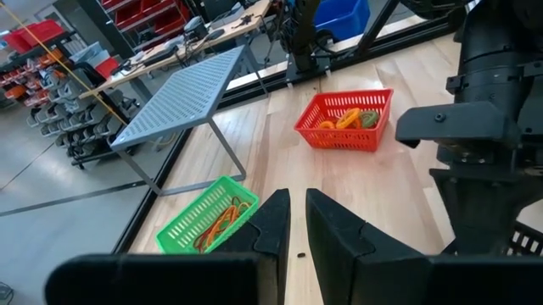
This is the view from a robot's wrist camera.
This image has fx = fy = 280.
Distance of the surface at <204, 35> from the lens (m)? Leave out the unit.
2.065
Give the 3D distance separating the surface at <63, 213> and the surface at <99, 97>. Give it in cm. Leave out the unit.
116.3
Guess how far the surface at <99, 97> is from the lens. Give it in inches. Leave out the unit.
97.0
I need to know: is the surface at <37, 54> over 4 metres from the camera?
no
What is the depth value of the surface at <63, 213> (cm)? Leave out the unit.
256.6
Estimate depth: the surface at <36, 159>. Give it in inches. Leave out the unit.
157.5
